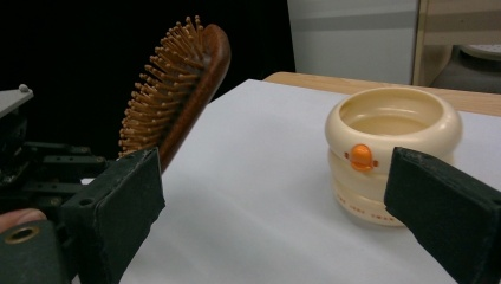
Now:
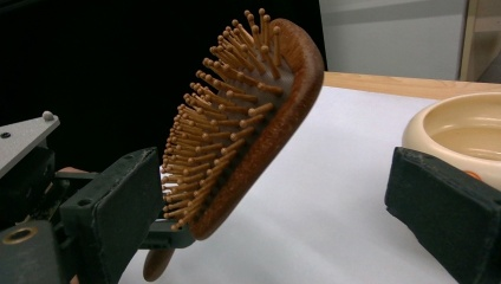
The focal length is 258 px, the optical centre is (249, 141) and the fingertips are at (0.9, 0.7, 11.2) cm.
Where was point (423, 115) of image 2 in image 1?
[341, 104]
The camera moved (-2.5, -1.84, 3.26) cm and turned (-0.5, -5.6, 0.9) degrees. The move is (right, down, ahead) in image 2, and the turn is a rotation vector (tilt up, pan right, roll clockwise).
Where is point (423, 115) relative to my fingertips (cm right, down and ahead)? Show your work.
Match in image 1: (341, 104)
Lens distortion: small
Corrected for the turn = (341, 104) rotated by (0.5, 5.6, -0.9) degrees = (370, 98)
Disparity in x = 370 − 423 = -53 px
Pixels from centre = 370 − 249 = 121 px
Depth = (focal length × move right − pixels from centre × move ahead) / disparity = (258 × (-2.5) − 121 × 3.26) / (-53) = (-645 − 394.46) / (-53) = -1039.46 / (-53) = 19.6 cm
Right of the camera ≈ 13.4 cm
Down from the camera ≈ -2.0 cm
From the fingertips = (right, down, depth) − fingertips = (13.4, -2.0, 19.6) − (0.9, 0.7, 11.2) = (12.5, -2.7, 8.4) cm
Between the fingers? no
